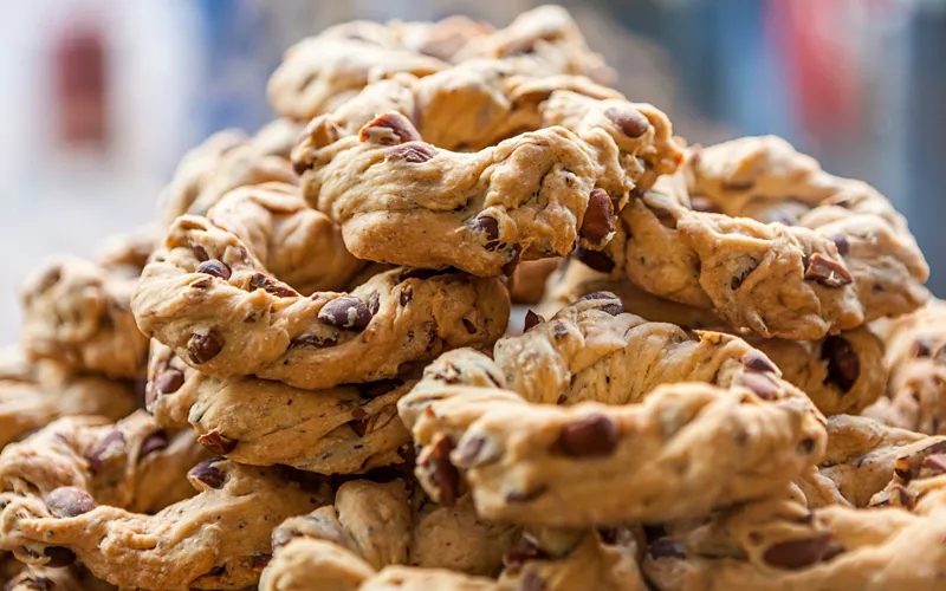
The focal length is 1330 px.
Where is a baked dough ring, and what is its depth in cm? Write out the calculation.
Position in the image: (608, 436)
Edge pixels: (406, 422), (821, 422)
Size in pixels = 821 - 406 = 415 px
Actual size ≈ 8.5 cm
Distance from the camera = focal length · actual size / size in pixels = 1330 · 8.5 / 415 = 27.2 cm
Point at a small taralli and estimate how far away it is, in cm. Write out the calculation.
Position in the image: (299, 323)
Edge pixels: (133, 302), (501, 333)
Size in pixels = √((501 - 133)² + (333 - 302)²) = 369 px
Actual size ≈ 8.9 cm
Distance from the camera = focal length · actual size / size in pixels = 1330 · 8.9 / 369 = 32.1 cm
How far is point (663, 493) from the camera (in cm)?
26.5
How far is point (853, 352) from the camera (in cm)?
35.7
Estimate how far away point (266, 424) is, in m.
0.316
